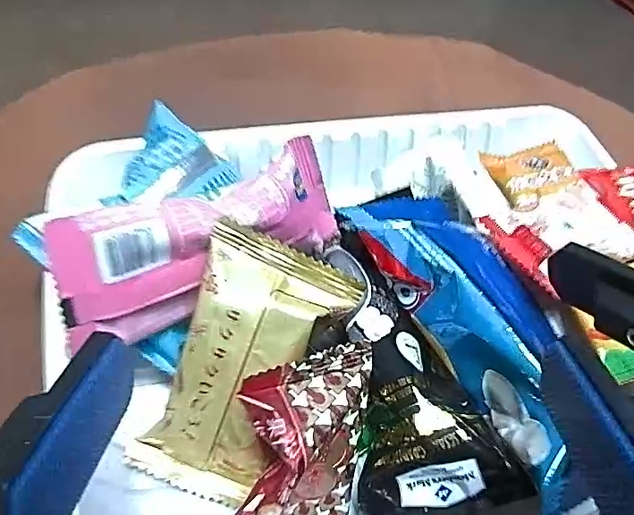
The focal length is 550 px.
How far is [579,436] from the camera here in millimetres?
88

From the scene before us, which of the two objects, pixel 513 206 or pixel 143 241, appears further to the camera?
pixel 513 206

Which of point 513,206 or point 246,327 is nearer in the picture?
point 246,327

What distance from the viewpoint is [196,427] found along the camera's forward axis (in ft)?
0.519

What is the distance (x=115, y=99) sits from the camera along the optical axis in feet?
0.921

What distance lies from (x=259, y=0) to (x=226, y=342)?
4.271 feet

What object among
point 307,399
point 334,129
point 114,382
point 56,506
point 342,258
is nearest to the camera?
point 56,506

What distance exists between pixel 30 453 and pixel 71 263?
0.078 m

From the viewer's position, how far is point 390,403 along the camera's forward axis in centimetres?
15.4

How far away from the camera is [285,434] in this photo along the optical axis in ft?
0.468

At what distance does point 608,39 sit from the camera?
5.009ft

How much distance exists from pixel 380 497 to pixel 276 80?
23.8cm

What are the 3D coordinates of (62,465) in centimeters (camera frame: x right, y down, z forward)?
(-4.2, 3.5, 8.1)

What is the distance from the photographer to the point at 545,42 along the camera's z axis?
1.400 m

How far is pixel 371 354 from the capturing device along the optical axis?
0.517 ft

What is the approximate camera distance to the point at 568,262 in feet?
0.433

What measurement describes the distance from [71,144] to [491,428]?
22.8cm

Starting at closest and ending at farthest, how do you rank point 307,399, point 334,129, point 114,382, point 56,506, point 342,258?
point 56,506 → point 114,382 → point 307,399 → point 342,258 → point 334,129

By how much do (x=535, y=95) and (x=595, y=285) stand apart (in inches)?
10.07

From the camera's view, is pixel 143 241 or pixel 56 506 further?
pixel 143 241

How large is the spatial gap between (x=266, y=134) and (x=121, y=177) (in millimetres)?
64

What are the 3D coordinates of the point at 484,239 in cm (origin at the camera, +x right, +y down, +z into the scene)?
(5.6, -0.6, 18.2)

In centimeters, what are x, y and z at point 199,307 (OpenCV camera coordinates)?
(-3.3, 1.4, 15.2)
